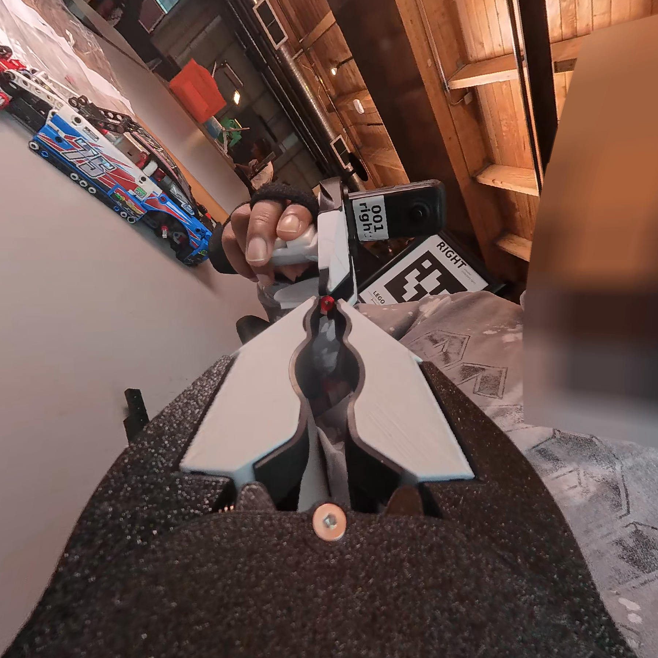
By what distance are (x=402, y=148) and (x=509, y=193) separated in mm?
1621

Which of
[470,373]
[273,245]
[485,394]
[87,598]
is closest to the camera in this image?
[87,598]

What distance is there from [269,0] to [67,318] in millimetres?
7226

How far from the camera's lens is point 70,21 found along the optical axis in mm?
454

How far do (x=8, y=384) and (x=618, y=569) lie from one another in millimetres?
360

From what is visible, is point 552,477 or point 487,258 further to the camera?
point 487,258

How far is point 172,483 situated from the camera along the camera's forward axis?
0.199 ft

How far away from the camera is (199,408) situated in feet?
0.25

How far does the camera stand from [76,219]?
257 mm

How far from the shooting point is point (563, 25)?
95.13 inches

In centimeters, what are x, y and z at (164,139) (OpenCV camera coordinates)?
(-34.1, -39.1, 61.8)

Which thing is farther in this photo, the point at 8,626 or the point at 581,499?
the point at 581,499

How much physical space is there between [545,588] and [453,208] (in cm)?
503.4

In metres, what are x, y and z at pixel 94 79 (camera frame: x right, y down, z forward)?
(-0.342, -0.362, 0.435)

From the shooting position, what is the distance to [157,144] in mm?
354

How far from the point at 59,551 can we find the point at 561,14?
3945 mm

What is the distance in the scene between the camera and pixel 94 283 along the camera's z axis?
0.737 ft

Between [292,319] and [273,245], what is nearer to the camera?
[292,319]

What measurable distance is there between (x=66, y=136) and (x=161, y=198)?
0.284 feet

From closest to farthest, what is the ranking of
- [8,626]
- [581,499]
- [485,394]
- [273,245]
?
[8,626] → [273,245] → [581,499] → [485,394]

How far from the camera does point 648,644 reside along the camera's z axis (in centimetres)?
16.5

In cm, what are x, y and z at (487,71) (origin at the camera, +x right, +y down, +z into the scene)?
(158.9, -257.3, 300.2)

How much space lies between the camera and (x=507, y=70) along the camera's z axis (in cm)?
273.3
